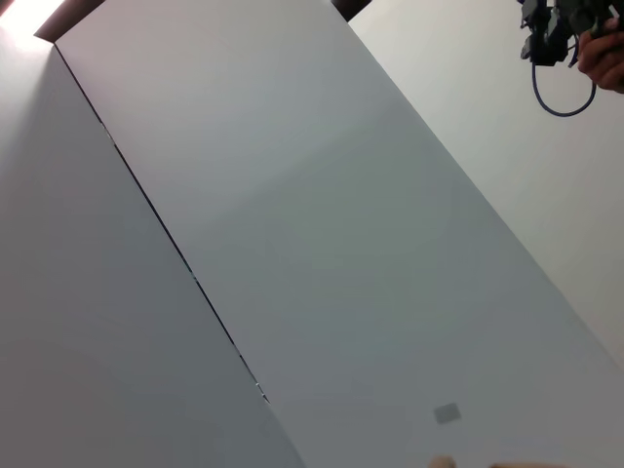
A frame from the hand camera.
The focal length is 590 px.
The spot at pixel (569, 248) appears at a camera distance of 60 inches.
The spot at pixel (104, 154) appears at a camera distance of 37 inches.
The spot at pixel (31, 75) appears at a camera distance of 36 inches.
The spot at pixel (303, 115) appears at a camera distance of 35 inches.
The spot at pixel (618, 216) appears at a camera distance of 59 inches.
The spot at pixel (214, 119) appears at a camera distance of 37 inches.
